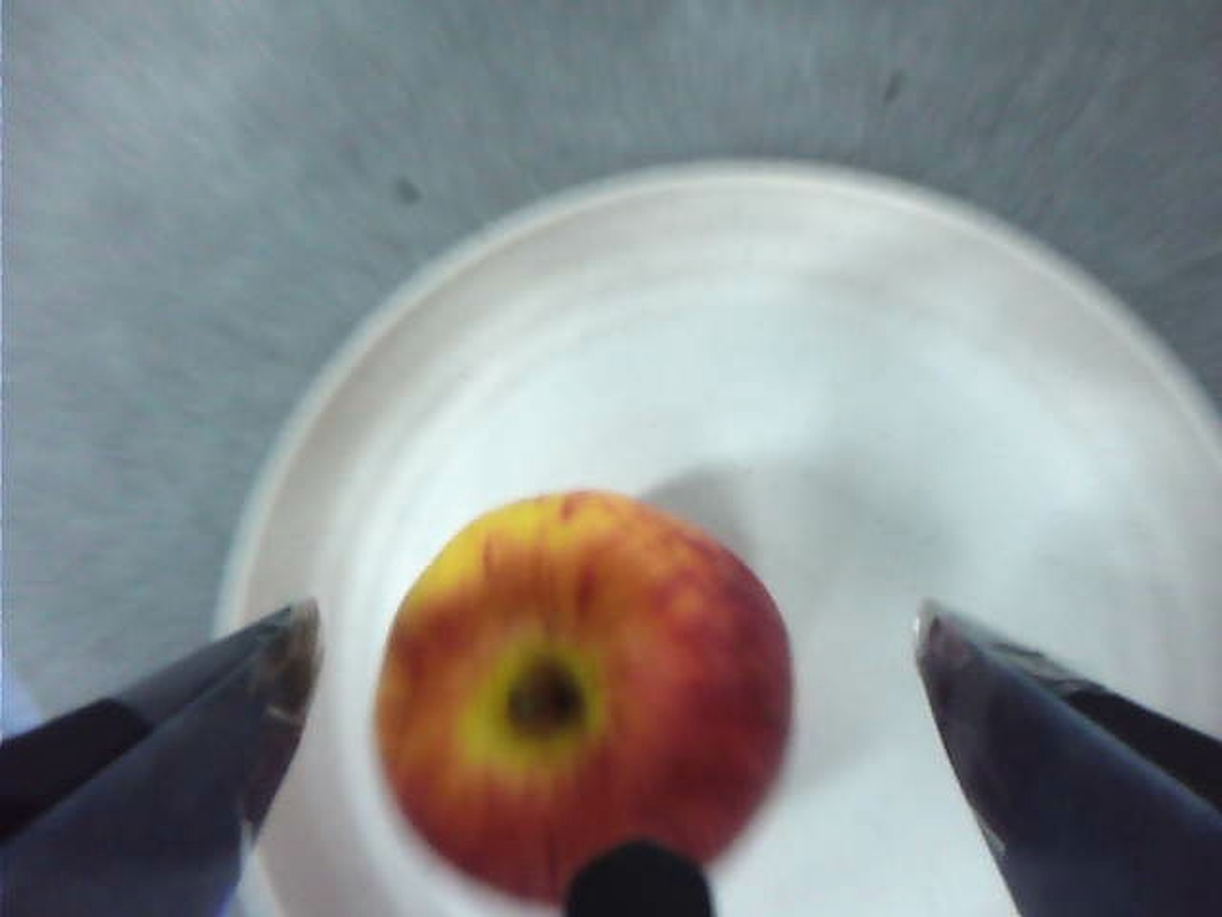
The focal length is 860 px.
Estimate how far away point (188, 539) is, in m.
0.207
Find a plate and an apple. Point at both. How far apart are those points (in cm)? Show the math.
Plate: pixel (821, 362), depth: about 19.5 cm
Apple: pixel (587, 679), depth: about 12.5 cm
Difference across the image: about 7.4 cm
Depth difference = 19.5 - 12.5 = 7.0 cm
Distance = sqrt(difference across the image^2 + depth difference^2) = sqrt(7.4^2 + 7.0^2) = 10.2 cm
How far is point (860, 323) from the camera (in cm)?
19.3
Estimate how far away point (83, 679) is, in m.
0.203
